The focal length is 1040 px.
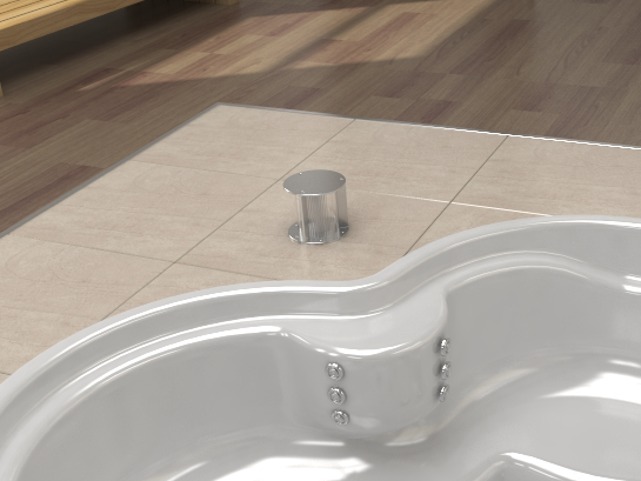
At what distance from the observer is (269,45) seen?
4.07 meters

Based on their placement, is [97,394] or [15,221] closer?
[97,394]

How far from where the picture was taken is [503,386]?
8.29ft

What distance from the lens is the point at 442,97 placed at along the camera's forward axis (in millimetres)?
3389

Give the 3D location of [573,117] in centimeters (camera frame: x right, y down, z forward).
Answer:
(78, -38, 314)

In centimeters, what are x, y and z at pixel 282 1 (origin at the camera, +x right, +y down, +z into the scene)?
(-17, -107, 468)

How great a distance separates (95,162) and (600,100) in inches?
61.4

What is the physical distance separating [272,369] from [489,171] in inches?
35.1

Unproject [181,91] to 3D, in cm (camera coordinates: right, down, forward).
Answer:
(-47, -51, 363)

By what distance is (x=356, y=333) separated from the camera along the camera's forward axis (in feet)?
7.30

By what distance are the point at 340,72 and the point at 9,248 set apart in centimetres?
149

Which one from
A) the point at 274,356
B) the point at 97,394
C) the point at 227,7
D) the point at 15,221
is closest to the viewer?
the point at 97,394

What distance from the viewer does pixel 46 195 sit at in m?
2.90

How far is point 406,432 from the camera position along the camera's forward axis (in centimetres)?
237

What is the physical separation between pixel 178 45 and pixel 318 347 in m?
2.26

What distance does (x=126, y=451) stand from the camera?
7.38ft

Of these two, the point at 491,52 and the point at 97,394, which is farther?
the point at 491,52

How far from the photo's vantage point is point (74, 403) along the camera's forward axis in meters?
2.11

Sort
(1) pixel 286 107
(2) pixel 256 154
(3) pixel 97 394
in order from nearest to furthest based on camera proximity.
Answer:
(3) pixel 97 394, (2) pixel 256 154, (1) pixel 286 107

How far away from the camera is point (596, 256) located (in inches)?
97.9

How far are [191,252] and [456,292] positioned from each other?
2.10 feet

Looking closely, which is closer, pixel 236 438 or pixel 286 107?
pixel 236 438

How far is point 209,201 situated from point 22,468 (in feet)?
3.30
